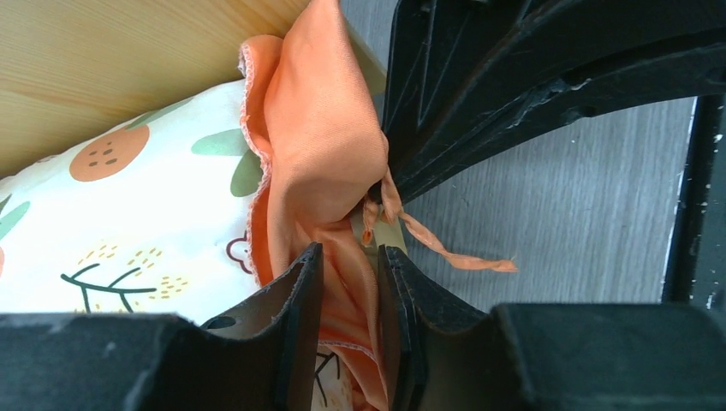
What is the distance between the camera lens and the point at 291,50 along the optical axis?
0.426ft

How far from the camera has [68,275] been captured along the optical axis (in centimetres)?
13.4

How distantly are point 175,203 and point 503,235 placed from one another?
189 mm

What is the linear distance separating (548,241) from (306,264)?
0.174 m

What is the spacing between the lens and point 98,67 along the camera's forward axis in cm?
14.5

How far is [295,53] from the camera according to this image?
0.127 m

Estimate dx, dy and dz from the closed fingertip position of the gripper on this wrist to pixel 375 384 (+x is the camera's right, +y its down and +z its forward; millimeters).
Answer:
(8, 54, 1)

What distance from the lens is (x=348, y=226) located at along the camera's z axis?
15.3 cm

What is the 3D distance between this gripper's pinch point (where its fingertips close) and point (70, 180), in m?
0.121

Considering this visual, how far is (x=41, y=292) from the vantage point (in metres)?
0.134

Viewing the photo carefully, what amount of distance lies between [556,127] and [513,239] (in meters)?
0.135

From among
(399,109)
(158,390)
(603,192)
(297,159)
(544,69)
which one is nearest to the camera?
(158,390)

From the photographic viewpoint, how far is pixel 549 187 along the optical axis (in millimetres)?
229

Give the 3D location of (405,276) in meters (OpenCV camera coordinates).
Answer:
(0.012, 0.020, 0.107)

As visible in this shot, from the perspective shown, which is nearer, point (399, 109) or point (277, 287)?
point (277, 287)

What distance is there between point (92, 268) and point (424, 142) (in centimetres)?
12.8

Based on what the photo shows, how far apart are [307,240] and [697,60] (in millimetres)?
123

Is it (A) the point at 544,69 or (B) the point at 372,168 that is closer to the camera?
(A) the point at 544,69

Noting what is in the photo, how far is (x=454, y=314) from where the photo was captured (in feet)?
0.254

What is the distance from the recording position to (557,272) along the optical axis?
228 millimetres

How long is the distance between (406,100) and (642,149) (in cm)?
16.1

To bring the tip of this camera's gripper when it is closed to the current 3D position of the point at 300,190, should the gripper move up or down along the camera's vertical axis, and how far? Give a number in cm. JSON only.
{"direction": "up", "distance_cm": 2.4}

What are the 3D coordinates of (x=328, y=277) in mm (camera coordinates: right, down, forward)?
(-14, 29, 148)

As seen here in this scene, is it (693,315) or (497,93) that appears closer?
(693,315)

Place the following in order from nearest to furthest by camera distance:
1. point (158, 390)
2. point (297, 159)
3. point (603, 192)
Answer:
1. point (158, 390)
2. point (297, 159)
3. point (603, 192)

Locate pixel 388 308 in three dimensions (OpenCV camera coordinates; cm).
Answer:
(0.8, 3.1, 11.4)

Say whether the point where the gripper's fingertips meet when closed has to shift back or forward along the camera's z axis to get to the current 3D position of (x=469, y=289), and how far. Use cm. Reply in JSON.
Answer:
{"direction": "forward", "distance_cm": 9.5}
